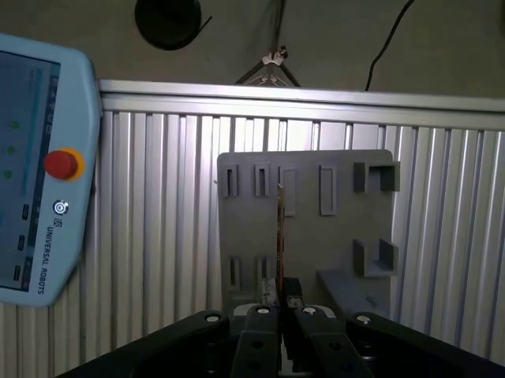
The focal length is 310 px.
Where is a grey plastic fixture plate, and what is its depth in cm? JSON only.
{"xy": [316, 244], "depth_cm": 37.4}
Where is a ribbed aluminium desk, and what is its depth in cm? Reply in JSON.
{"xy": [158, 236], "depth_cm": 37.9}
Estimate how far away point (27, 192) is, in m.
0.34
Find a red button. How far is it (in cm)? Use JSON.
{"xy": [60, 164], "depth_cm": 32.0}
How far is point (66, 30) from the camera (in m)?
1.17
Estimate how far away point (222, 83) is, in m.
1.16
